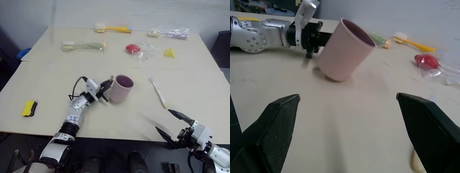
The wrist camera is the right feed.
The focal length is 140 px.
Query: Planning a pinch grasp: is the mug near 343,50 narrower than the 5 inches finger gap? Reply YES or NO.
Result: YES
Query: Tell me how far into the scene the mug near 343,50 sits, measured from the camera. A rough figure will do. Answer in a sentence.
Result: Judging by eye, the mug near 343,50 is 10 inches from the camera.
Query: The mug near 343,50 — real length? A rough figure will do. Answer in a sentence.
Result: At its longest, the mug near 343,50 measures roughly 4 inches.
